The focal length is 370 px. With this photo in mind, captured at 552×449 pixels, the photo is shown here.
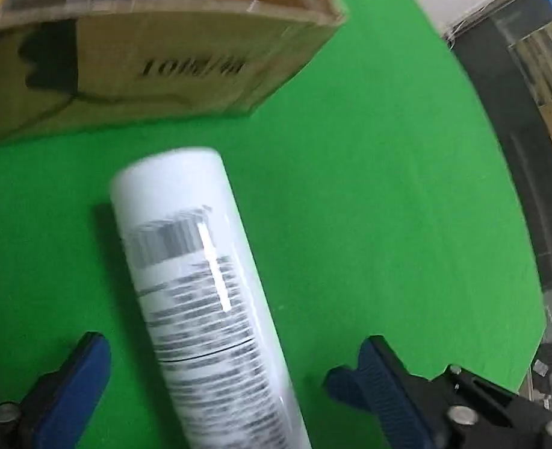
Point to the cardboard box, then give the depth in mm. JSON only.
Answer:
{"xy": [171, 65], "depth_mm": 130}

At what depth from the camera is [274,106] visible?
22.8cm

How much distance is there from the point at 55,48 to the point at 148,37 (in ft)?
0.101

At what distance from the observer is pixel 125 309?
145mm

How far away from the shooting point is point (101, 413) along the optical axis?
12.6 centimetres

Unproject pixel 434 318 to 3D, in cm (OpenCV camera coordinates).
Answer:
(12.9, 7.4, 27.5)

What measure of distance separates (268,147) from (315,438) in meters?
0.169

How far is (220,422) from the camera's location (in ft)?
0.382

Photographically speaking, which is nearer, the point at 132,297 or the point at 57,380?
the point at 57,380

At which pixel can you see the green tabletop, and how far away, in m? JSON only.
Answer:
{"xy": [381, 156], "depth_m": 0.284}

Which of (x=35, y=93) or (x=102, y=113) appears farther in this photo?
(x=102, y=113)

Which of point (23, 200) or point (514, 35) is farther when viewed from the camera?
point (514, 35)

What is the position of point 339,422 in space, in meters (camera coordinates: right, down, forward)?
(0.040, 0.115, 0.195)

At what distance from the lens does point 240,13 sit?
11.2 centimetres

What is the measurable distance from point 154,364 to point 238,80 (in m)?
0.134

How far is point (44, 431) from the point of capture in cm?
5.7

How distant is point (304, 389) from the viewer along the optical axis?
187 millimetres

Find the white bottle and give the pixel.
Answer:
[213,319]

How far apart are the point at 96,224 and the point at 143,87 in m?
0.062

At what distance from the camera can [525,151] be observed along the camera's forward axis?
184.9cm
